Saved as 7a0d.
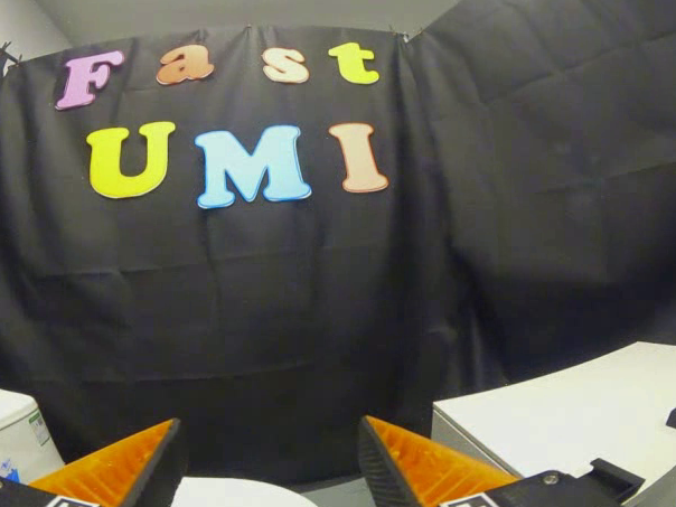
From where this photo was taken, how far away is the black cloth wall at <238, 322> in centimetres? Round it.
103 centimeters
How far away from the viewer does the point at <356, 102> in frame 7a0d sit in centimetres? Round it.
129 centimeters
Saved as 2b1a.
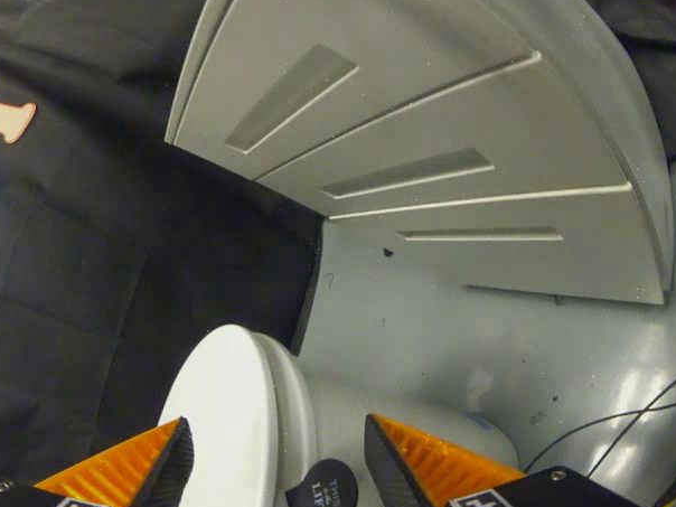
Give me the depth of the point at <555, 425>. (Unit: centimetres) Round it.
35 centimeters
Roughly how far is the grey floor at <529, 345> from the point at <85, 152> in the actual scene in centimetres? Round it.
118 centimeters
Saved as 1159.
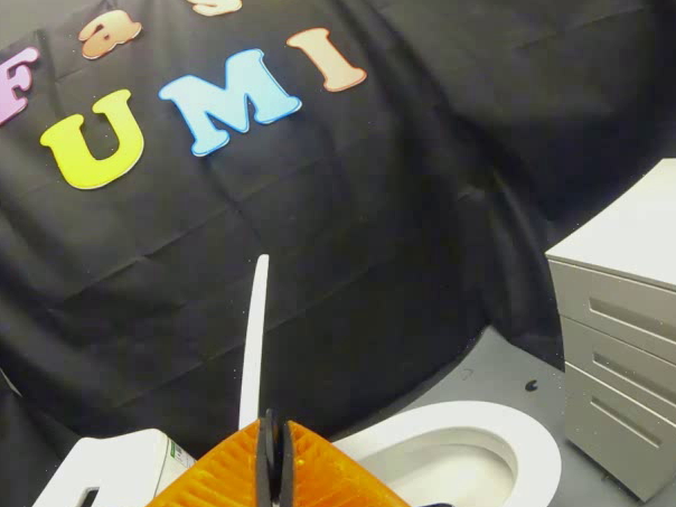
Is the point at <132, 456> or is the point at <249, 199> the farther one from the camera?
the point at <249, 199>
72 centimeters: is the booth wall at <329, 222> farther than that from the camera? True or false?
true
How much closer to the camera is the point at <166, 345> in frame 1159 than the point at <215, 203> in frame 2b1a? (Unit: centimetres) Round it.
17 centimeters
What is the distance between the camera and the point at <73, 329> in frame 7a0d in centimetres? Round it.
89 centimeters
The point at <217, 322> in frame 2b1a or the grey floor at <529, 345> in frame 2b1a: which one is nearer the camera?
the grey floor at <529, 345> in frame 2b1a
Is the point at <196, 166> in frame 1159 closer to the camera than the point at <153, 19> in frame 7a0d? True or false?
true
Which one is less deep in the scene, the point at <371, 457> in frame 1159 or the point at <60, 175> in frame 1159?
the point at <371, 457> in frame 1159
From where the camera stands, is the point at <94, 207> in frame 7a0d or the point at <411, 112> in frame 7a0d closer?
the point at <94, 207> in frame 7a0d
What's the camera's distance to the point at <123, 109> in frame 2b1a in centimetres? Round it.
89 centimeters
